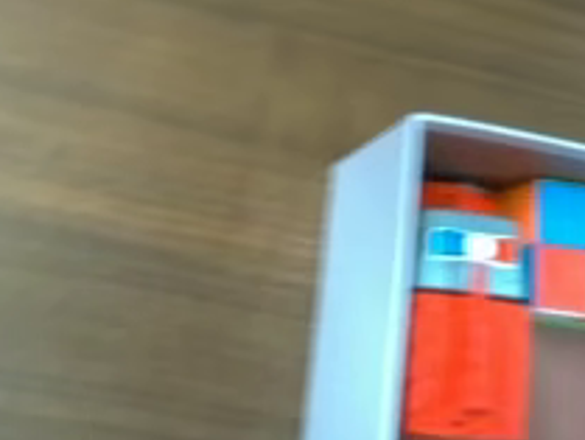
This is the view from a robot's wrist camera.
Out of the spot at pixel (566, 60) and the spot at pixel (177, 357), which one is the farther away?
Farther: the spot at pixel (566, 60)
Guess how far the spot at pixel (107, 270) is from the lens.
It's 35.3 cm away.
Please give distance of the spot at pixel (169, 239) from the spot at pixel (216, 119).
About 5.3 cm, straight-line.
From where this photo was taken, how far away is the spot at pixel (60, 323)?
Its depth is about 34.7 cm.
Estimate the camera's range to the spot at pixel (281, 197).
I'd say 37.5 cm.
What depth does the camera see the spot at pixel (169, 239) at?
It's 36.1 cm away.
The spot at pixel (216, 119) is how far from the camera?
Around 37.3 cm.
